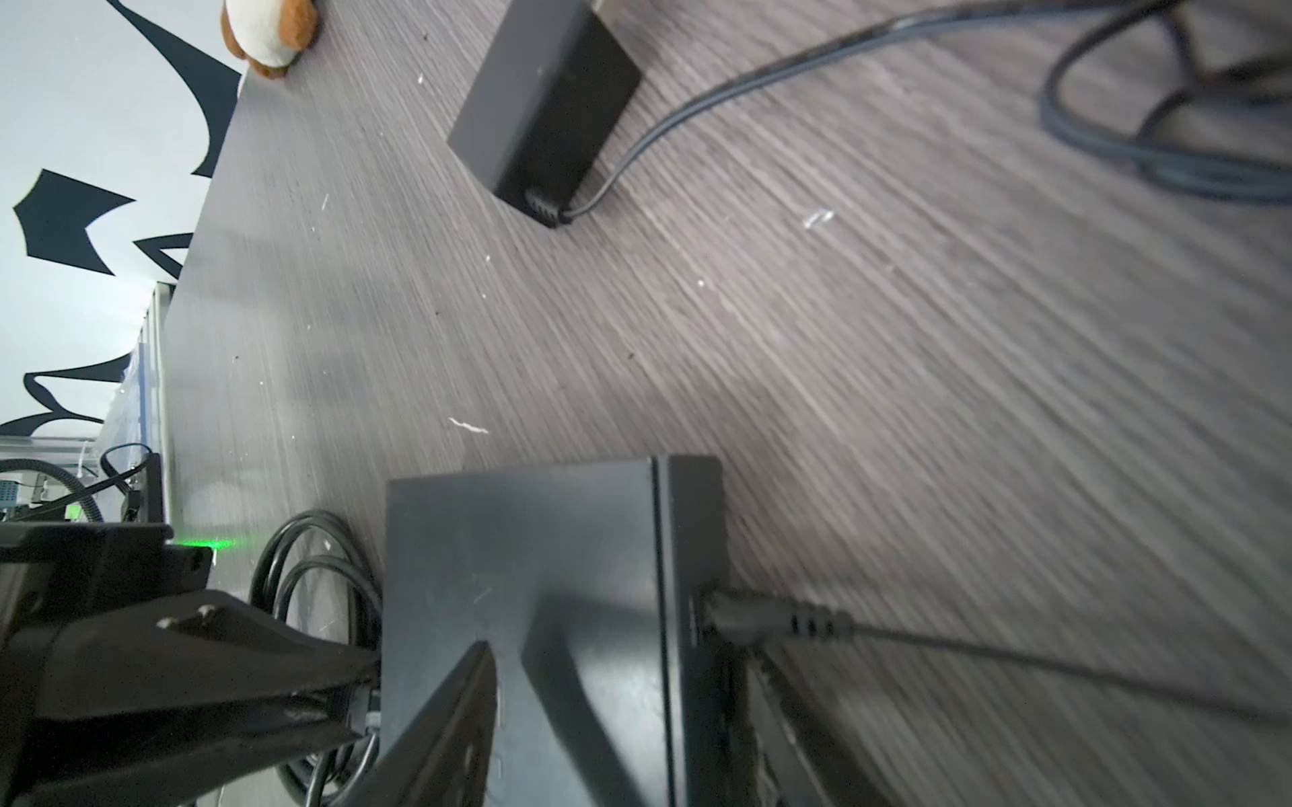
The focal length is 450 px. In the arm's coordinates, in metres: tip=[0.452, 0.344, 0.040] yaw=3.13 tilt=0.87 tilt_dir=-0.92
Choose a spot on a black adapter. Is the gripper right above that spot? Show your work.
Black adapter: at (558, 77)
Going straight down, the gripper lands at: (615, 665)
Error right in the picture ≈ -0.010 m
Error up in the picture ≈ 0.131 m
Picture right, in the arm's axes = (cos(yaw), sin(yaw)) = (cos(3.13), sin(3.13)) = (-1.000, 0.012)
Picture up, in the arm's axes = (-sin(yaw), cos(yaw)) = (-0.012, -1.000)
Move = error right × picture right + error up × picture up = -0.010 × (-1.000, 0.012) + 0.131 × (-0.012, -1.000) = (0.008, -0.131) m
New position = tip + move = (0.452, 0.344) + (0.008, -0.131) = (0.460, 0.213) m
Length of the move = √(0.008² + (-0.131)²) = 0.131 m
Lined up (within 0.02 m)? 0.131 ≥ 0.02, so no
